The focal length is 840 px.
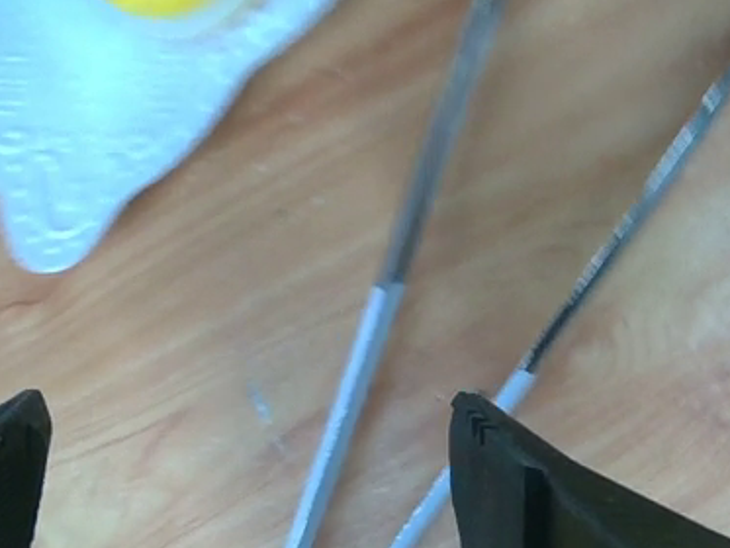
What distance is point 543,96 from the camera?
241 millimetres

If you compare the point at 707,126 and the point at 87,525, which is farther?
the point at 87,525

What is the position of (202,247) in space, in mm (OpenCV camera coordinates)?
(-54, -9, 272)

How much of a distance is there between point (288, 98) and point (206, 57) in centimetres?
2.8

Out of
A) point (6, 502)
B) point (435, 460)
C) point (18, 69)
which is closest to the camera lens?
point (6, 502)

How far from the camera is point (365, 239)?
0.257m

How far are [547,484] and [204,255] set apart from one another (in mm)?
188

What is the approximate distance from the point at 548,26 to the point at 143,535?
20.9cm

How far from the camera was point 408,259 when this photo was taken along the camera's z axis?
0.254 m

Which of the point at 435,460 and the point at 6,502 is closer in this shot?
the point at 6,502

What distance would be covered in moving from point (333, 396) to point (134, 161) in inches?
3.81

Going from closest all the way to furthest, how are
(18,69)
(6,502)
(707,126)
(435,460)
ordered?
1. (6,502)
2. (707,126)
3. (435,460)
4. (18,69)

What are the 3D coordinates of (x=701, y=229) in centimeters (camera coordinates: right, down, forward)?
(8.8, -1.1, 23.2)

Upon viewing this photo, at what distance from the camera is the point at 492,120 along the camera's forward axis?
9.65 inches

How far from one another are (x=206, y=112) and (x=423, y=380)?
0.103 m

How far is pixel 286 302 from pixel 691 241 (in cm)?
11.7

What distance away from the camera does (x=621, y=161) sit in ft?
0.775

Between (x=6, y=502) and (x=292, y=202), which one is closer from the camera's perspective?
(x=6, y=502)

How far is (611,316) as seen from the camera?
0.239 metres

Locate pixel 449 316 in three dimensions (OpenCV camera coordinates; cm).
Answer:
(2.4, 1.3, 25.1)

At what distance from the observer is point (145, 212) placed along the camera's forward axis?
277mm

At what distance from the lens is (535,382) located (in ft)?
0.806

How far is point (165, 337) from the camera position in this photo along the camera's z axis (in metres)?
0.278
